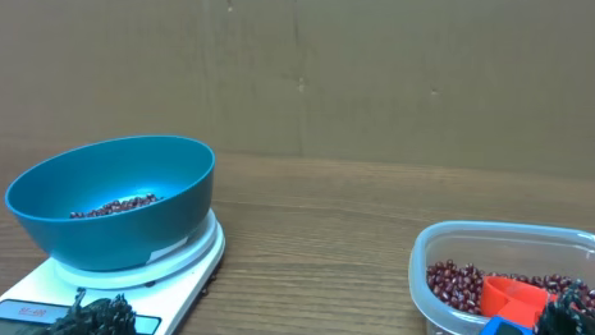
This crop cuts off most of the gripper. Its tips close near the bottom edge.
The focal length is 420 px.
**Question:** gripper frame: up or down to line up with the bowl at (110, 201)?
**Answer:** down

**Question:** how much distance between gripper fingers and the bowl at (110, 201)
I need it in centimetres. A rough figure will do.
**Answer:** 41

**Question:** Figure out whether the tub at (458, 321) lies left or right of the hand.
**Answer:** right

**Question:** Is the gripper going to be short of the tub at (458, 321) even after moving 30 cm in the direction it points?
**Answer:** nope

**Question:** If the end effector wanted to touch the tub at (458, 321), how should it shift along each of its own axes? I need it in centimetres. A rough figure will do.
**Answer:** right 7, down 12, forward 12

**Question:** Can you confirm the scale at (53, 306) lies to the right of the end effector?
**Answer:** nope

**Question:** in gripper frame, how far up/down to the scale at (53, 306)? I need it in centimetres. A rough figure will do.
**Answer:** down 17

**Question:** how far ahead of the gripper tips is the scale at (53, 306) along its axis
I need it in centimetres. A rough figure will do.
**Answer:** 18

